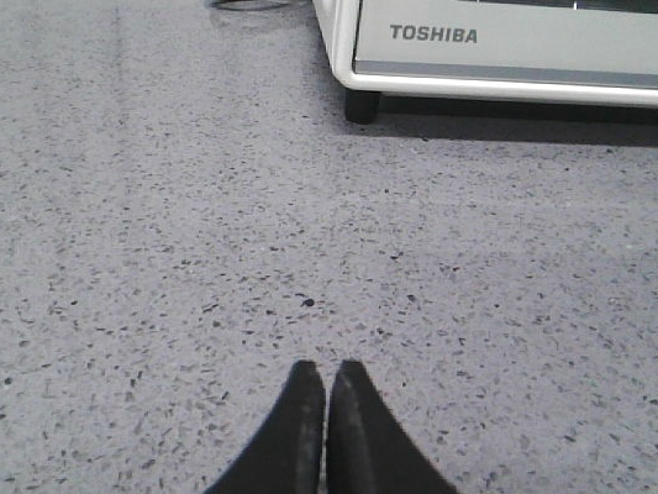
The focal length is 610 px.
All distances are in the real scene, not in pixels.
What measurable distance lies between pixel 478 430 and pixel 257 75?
247mm

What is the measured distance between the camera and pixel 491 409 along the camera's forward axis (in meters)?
0.17

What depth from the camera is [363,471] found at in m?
0.08

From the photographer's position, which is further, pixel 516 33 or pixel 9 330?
pixel 516 33

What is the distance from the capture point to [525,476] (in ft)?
0.49

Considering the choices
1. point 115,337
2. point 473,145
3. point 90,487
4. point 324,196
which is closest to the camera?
point 90,487

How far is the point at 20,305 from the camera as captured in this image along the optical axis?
0.617 ft

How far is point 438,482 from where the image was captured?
0.247 ft

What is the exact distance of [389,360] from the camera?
0.18 meters

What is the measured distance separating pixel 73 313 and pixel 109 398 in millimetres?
36

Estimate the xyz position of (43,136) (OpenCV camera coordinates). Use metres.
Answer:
(-0.128, -0.050, 0.274)

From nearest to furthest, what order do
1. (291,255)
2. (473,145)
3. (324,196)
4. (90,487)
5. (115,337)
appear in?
(90,487), (115,337), (291,255), (324,196), (473,145)

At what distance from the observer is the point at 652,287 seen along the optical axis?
207 millimetres

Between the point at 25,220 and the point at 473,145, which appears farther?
the point at 473,145

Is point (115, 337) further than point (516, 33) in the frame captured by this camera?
No

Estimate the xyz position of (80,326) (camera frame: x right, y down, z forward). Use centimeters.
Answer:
(-7.3, 2.4, 18.2)

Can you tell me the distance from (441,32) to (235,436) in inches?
7.70

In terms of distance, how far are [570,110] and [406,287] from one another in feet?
0.55

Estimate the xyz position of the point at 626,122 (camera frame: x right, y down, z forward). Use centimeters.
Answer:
(14.9, -6.2, 30.6)

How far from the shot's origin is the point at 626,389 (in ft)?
0.56

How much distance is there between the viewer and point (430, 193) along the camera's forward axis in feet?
0.81

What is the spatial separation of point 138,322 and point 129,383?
2.3cm

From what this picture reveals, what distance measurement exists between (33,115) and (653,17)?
0.929ft
